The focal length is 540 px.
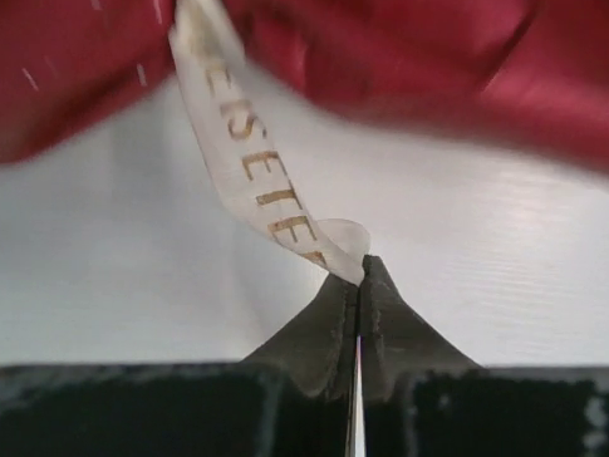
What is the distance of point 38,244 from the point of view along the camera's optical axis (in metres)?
0.216

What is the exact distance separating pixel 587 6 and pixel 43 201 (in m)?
0.192

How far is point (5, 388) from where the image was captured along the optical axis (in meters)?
0.036

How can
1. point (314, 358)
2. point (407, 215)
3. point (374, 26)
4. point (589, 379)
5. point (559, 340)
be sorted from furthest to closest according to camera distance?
point (559, 340) > point (407, 215) > point (374, 26) > point (314, 358) > point (589, 379)

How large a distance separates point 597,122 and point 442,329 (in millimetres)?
125

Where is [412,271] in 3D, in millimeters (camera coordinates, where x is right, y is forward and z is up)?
(45, 219, -18)

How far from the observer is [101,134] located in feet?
0.648

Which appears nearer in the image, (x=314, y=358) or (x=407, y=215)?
(x=314, y=358)

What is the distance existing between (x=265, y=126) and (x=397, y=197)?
2.23 inches

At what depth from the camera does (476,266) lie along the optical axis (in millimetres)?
218

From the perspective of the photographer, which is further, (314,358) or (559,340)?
(559,340)

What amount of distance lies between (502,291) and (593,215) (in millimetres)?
49

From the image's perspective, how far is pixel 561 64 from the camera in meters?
0.127

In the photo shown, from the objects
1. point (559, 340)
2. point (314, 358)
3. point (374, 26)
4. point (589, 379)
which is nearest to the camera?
point (589, 379)

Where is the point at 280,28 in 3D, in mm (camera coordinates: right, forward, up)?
(-6, 149, 56)

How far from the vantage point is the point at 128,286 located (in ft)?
0.734

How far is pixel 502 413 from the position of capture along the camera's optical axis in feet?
0.103

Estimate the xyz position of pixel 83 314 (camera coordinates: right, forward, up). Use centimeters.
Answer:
(-8.8, 22.9, -3.4)

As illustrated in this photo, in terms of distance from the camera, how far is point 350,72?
13.9 cm

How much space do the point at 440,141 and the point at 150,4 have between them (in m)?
0.108

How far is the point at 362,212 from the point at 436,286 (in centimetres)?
4.7

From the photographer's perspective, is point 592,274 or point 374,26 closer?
point 374,26

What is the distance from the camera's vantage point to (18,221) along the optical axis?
21.2cm
